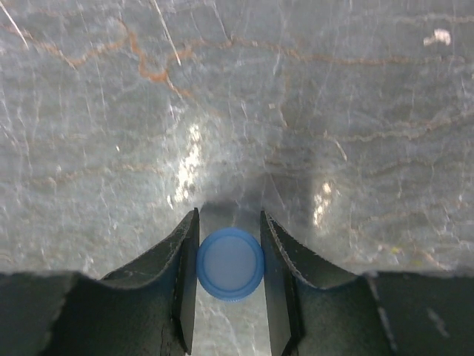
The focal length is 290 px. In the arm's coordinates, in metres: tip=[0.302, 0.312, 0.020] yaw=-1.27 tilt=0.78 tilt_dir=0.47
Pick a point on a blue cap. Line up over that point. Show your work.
Blue cap: at (231, 266)
Spot straight below the gripper: (231, 219)
Error right in the picture ≈ 0.003 m
Error up in the picture ≈ -0.018 m
Picture right, in the arm's axes = (cos(yaw), sin(yaw)) = (cos(-1.27), sin(-1.27)) = (0.296, -0.955)
Picture up, in the arm's axes = (-sin(yaw), cos(yaw)) = (0.955, 0.296)
Move = error right · picture right + error up · picture up = 0.003 · (0.296, -0.955) + (-0.018) · (0.955, 0.296) = (-0.016, -0.008) m
New position = tip + move = (0.302, 0.312) + (-0.016, -0.008) = (0.286, 0.304) m
Length of the move = √((-0.016)² + (-0.008)²) = 0.018 m
Lined up before the move (within 0.02 m)? 0.018 < 0.02, so yes
